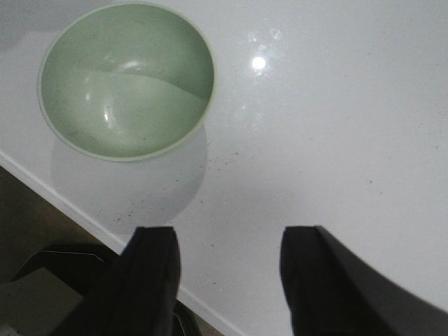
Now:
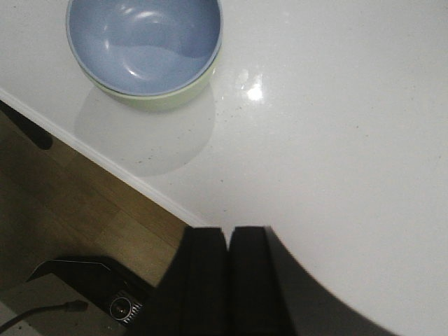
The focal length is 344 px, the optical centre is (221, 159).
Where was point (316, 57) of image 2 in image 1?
[323, 94]
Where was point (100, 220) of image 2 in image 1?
hidden
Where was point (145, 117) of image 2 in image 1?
[126, 164]
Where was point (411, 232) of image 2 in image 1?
hidden
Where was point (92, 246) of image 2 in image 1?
[86, 234]
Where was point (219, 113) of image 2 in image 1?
[210, 160]
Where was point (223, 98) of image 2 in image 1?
[216, 142]
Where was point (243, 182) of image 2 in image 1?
[235, 245]
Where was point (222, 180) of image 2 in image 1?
[211, 243]
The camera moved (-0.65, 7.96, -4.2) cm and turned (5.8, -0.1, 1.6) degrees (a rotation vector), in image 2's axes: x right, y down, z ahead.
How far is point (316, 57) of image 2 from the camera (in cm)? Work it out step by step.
In image 1: (323, 94)
Lens distortion: small
Without the rotation = (323, 94) rotated by (-5.8, 0.1, -1.6) degrees = (321, 127)
Shift in y = 127 - 57 = 70 px
Pixels from centre = 127 - 159 = -32 px
Depth = (focal length × move down - pixels from centre × move ahead) / shift = (344 × 7.96 - (-32) × (-4.2)) / 70 = (2738.24 - 134.4) / 70 = 2603.84 / 70 = 37.2 cm
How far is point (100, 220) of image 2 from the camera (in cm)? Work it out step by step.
In image 1: hidden, so can't triangulate
Estimated depth ≈ 111.9 cm
